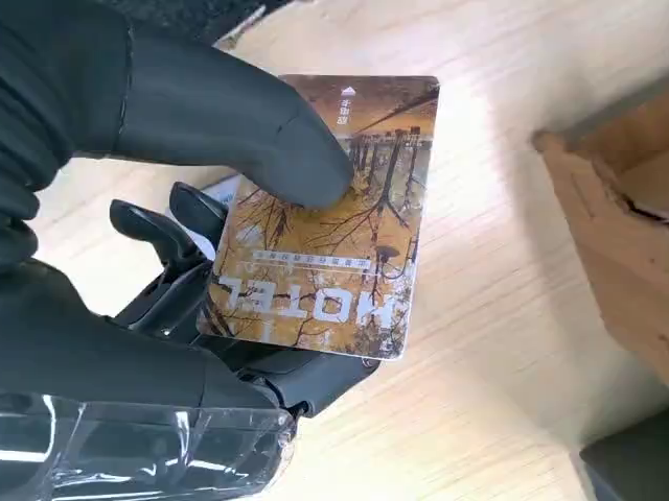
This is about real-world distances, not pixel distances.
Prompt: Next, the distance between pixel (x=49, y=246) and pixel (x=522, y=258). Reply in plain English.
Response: Estimated: 0.273 meters.

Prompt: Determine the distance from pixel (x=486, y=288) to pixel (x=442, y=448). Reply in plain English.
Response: I get 0.140 meters.

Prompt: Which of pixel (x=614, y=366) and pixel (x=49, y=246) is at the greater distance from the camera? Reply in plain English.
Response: I'd go with pixel (x=614, y=366).

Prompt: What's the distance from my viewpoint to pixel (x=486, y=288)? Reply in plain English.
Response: Estimated at 0.292 meters.

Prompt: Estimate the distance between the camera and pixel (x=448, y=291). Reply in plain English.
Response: 0.290 meters or so.

